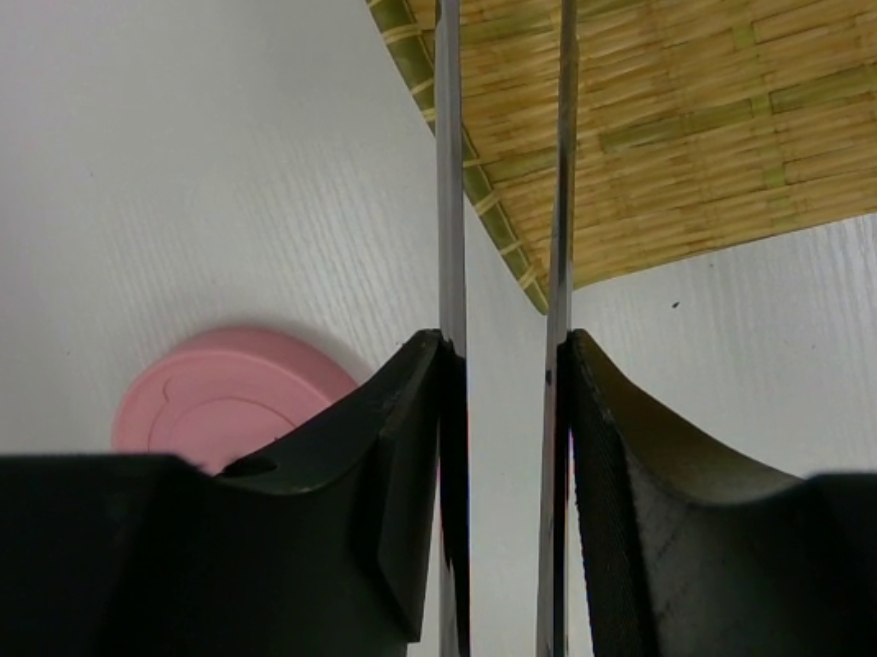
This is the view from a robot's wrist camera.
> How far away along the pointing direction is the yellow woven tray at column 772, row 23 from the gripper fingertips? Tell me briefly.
9.8 centimeters in the pointing direction.
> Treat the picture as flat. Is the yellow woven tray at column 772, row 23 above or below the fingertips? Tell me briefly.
In the picture, the yellow woven tray at column 772, row 23 is above the fingertips.
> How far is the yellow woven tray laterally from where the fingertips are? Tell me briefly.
Best guess: 8.1 centimeters right.
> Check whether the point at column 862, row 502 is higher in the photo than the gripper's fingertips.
No.
